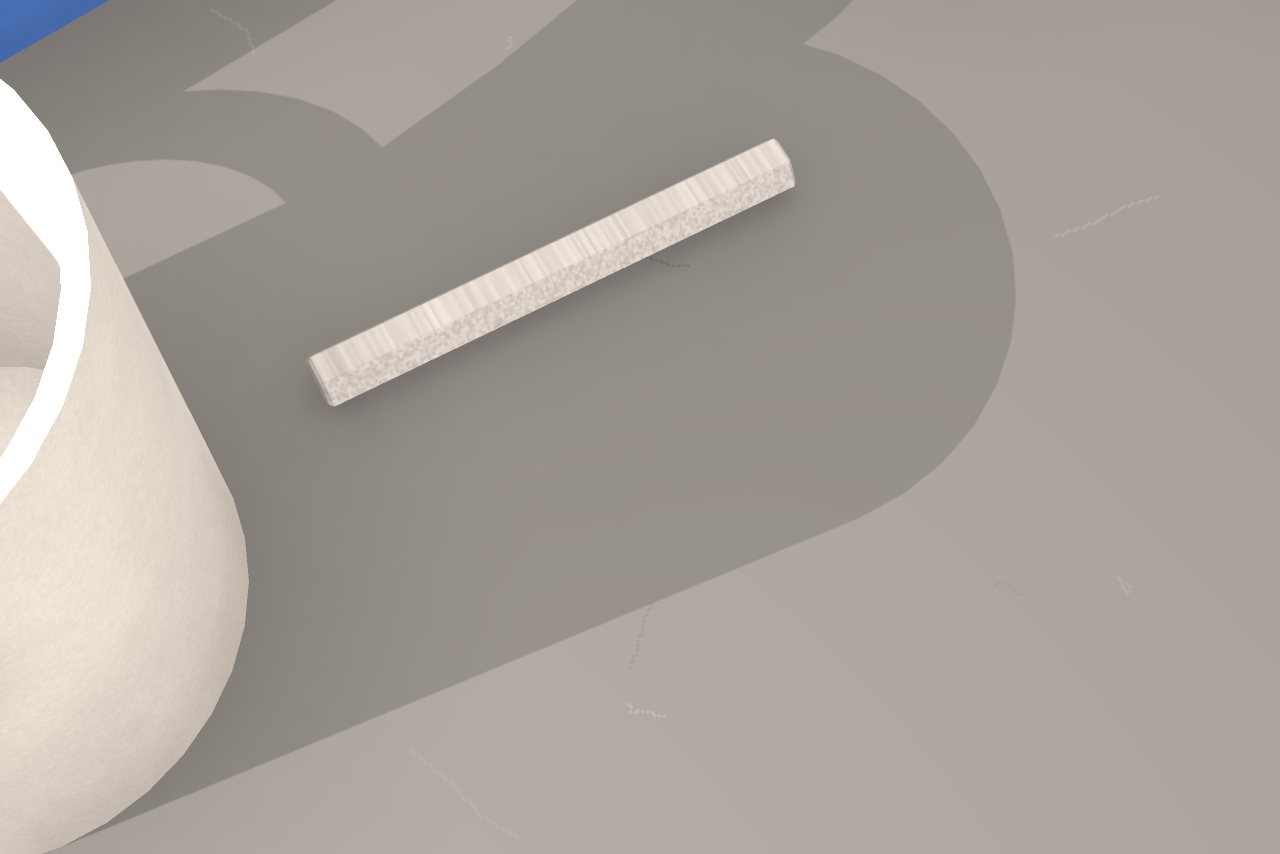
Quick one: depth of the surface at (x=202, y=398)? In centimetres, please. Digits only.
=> 28.9
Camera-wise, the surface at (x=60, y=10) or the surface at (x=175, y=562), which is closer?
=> surface at (x=175, y=562)
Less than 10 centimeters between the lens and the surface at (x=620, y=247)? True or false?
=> False
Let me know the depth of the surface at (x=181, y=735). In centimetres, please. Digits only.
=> 26.3
